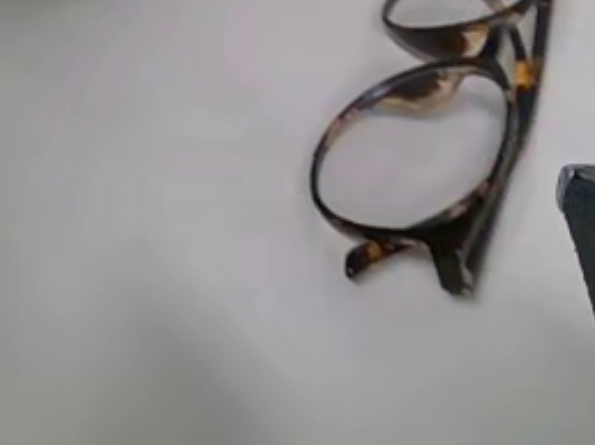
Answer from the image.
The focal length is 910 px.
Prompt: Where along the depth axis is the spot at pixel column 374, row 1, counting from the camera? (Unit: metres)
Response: 0.265 metres

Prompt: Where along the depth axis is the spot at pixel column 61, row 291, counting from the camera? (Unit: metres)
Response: 0.189 metres

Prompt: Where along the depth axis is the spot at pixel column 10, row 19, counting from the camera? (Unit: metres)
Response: 0.245 metres

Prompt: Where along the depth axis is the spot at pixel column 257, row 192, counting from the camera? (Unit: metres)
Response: 0.215 metres

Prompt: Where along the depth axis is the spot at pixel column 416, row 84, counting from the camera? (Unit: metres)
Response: 0.239 metres

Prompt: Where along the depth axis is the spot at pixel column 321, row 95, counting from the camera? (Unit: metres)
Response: 0.238 metres

